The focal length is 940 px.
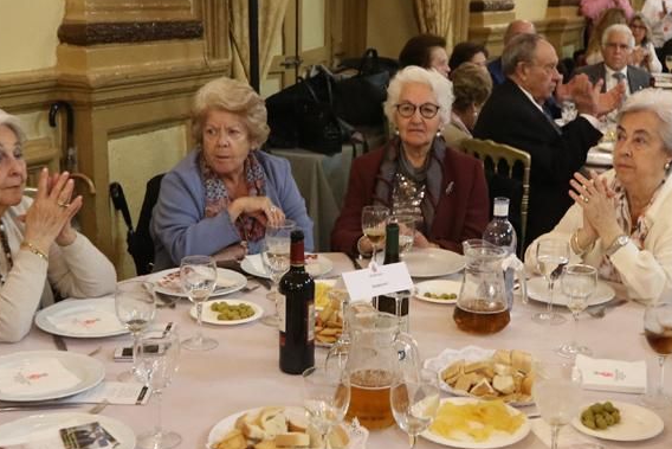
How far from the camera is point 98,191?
390 cm

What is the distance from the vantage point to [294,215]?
3.22 metres

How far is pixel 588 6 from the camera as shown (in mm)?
8971

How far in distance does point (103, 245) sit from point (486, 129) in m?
1.77

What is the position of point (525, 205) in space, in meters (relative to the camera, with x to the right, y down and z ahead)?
(0.84, -0.08, 4.11)

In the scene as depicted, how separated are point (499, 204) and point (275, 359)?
0.77 meters

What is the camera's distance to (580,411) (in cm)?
169

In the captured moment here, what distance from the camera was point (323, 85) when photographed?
4.74m

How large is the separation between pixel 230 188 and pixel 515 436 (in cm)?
174

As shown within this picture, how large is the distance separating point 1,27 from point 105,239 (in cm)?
95

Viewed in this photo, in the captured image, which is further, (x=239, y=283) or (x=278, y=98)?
(x=278, y=98)

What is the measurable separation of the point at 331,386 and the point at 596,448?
1.56 feet

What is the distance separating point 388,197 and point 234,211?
1.87ft

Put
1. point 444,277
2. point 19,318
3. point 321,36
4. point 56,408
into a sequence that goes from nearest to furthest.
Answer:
point 56,408 < point 19,318 < point 444,277 < point 321,36

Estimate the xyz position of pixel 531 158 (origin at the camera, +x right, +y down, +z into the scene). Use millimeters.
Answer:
(870, -293, 4133)

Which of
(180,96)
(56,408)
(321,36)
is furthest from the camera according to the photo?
(321,36)

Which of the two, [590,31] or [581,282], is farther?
[590,31]

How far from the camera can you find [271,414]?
64.7 inches

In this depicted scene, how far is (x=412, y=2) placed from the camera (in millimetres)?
6459

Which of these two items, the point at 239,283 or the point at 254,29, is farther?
the point at 254,29

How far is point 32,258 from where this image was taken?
2.18 metres

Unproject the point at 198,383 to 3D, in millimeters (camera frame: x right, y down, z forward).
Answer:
(-271, 315, 1867)

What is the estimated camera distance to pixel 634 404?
1744mm
